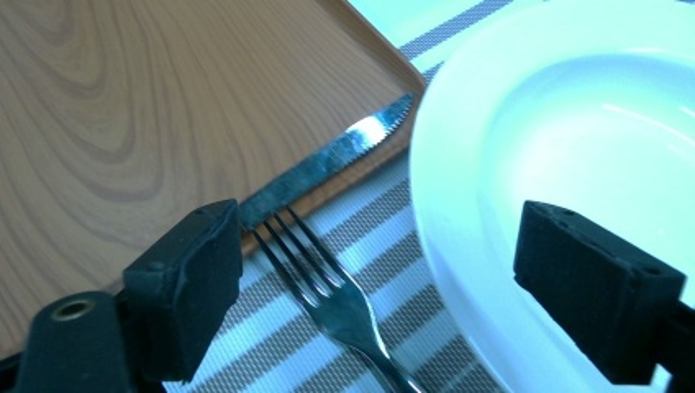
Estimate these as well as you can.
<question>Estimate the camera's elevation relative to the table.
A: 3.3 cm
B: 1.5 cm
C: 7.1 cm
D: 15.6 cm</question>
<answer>D</answer>
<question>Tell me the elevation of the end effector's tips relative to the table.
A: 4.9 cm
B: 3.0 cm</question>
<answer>A</answer>
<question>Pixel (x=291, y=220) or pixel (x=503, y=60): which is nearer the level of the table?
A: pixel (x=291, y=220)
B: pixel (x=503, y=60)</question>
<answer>A</answer>
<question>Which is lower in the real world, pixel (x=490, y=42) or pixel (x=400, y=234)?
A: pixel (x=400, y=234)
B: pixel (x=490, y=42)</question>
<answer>A</answer>
